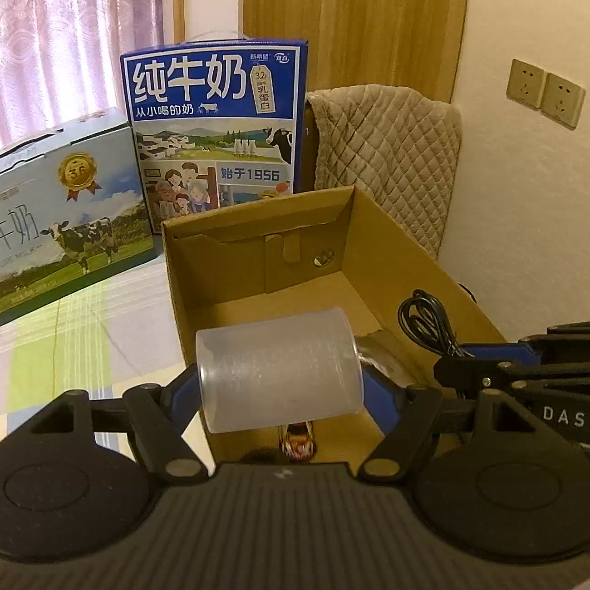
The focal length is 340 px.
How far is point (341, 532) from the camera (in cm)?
4.3
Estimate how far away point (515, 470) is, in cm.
4.9
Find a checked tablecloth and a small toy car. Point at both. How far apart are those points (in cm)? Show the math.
Checked tablecloth: pixel (44, 359), depth ≈ 32.8 cm
Small toy car: pixel (298, 440), depth ≈ 26.9 cm
Difference in the image plane ≈ 30.4 cm
Depth difference = 32.8 - 26.9 = 5.9 cm
Total distance = sqrt(difference in the image plane^2 + depth difference^2) = sqrt(30.4^2 + 5.9^2) = 31.0 cm
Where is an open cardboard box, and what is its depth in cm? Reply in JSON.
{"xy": [248, 291], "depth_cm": 40.1}
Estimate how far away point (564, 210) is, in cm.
47.4
